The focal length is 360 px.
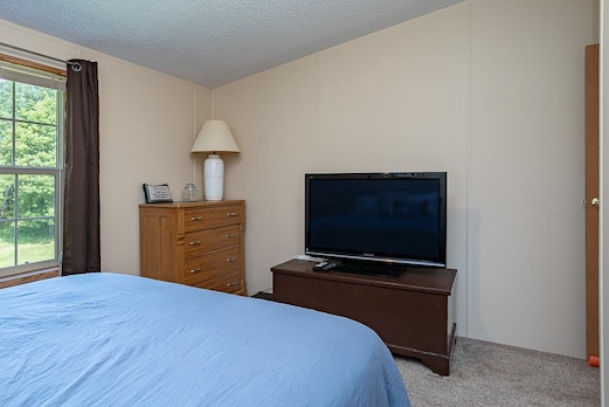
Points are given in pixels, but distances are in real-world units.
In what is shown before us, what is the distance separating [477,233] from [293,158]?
1.64 meters

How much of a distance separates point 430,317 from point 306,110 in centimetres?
200

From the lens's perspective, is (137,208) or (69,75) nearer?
(69,75)

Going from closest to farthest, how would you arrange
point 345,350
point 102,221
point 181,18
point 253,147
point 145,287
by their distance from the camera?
point 345,350, point 145,287, point 181,18, point 102,221, point 253,147

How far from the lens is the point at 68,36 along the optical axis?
232cm

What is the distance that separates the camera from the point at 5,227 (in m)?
2.18

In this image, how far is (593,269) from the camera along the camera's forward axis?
2.37m

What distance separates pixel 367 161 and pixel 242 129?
1.35 metres

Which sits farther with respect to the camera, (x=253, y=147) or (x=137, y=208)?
(x=253, y=147)

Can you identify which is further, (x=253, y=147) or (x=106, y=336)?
(x=253, y=147)

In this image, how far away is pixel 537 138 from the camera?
258 cm

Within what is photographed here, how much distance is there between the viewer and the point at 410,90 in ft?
9.56

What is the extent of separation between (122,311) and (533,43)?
2976 mm

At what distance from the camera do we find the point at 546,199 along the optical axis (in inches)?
102

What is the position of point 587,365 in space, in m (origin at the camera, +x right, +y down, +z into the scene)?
(1.74, 0.99, 2.44)

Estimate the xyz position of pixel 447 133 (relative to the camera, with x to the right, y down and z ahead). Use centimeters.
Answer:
(108, -54, 282)

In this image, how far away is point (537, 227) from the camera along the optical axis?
2.62 metres

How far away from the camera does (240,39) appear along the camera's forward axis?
8.92 feet

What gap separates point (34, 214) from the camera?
91.9 inches

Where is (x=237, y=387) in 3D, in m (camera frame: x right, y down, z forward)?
(-0.15, 0.41, 0.83)

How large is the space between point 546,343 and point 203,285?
2.54 metres

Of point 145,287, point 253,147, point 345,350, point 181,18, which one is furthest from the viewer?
point 253,147

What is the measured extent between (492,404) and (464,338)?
87 cm
